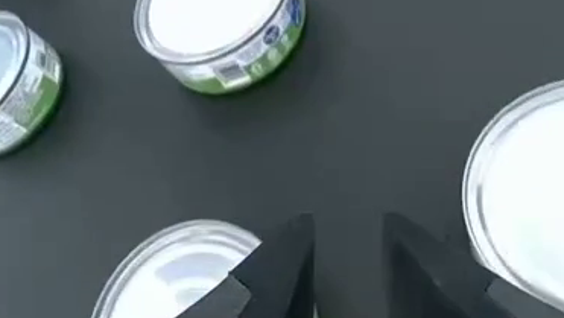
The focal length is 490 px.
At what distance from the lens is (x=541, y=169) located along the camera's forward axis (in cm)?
15.8

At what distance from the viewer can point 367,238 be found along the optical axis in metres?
0.202

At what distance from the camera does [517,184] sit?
0.159 metres

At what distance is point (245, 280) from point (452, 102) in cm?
16.7

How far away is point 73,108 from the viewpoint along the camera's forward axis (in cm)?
29.5

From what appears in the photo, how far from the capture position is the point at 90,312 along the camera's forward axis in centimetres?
23.4

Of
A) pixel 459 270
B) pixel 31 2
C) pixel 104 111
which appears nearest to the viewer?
pixel 459 270

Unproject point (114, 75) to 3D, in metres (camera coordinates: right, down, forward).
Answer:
(-0.098, -0.049, 0.295)

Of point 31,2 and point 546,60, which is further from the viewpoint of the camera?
point 31,2

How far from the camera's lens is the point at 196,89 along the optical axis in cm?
25.8

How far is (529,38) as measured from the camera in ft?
0.700

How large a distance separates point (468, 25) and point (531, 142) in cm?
8.6

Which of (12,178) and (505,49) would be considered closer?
(505,49)

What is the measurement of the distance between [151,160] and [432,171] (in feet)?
0.465

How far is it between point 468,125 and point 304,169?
0.074 meters

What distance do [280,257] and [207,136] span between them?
0.178m

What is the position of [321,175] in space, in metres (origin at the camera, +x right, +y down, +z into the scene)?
(0.018, 0.007, 0.221)

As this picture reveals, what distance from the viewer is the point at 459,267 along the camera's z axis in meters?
0.077

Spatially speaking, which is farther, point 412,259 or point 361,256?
point 361,256

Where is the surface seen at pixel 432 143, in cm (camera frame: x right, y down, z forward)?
(6.5, -0.7, 20.9)

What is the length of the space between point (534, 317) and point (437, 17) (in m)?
0.200

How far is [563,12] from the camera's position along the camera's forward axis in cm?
21.3

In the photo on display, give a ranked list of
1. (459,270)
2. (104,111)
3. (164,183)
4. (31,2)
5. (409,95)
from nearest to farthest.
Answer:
(459,270) → (409,95) → (164,183) → (104,111) → (31,2)
